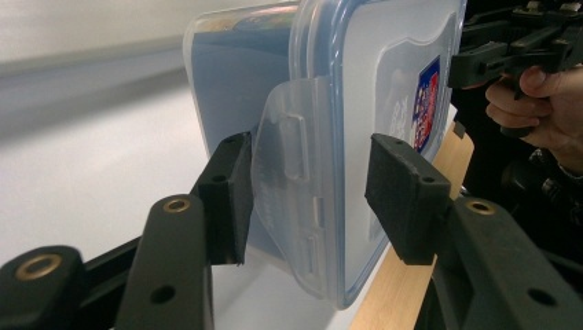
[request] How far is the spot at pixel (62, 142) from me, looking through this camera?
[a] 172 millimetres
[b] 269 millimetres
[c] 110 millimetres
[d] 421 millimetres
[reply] a
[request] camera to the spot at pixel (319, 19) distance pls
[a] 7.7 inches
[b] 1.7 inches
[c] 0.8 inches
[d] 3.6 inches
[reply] d
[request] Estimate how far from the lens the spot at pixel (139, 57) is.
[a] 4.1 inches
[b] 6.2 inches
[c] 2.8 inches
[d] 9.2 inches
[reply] d
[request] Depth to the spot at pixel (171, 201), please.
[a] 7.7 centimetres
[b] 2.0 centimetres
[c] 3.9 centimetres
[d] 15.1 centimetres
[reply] a
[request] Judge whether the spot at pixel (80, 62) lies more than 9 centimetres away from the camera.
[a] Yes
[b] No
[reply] a
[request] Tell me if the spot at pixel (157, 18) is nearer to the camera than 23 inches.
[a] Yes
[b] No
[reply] a
